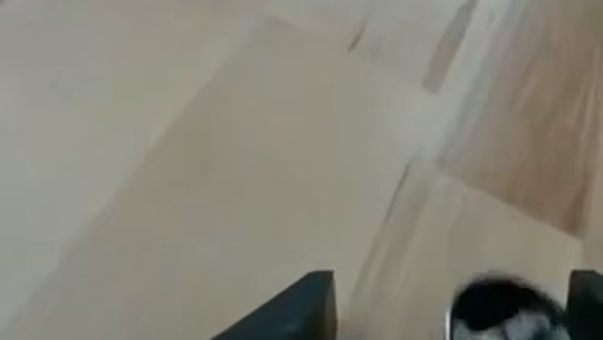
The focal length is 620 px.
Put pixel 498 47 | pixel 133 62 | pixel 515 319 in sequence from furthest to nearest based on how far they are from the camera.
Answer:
pixel 498 47
pixel 133 62
pixel 515 319

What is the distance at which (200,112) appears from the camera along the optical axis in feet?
0.441

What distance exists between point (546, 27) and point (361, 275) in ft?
0.349

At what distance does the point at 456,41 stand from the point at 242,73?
0.061m

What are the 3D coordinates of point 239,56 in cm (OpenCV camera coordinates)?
(-1.3, -2.5, 14.6)

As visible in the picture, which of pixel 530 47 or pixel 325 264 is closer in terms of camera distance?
pixel 325 264

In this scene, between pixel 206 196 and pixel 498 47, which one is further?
pixel 498 47

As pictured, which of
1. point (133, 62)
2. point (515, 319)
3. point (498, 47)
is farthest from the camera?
point (498, 47)

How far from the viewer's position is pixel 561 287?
0.126 metres

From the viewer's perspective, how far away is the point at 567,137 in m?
0.154

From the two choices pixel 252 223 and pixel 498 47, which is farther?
pixel 498 47

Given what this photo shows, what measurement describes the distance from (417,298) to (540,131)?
6.2 centimetres

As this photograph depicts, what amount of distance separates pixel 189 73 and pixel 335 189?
0.041m

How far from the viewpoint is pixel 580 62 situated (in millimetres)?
173

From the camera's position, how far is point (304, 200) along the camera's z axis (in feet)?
0.415

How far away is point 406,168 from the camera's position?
0.137m

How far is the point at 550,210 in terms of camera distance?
138 mm

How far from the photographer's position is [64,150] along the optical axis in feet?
0.403

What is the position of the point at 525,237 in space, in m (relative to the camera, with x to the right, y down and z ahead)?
(0.050, 0.015, 0.132)

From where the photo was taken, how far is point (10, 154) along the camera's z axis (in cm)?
12.0

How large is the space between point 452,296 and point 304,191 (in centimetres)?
3.7

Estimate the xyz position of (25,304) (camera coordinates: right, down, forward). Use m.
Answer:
(-0.043, 0.021, 0.105)

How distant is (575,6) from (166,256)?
0.489 ft
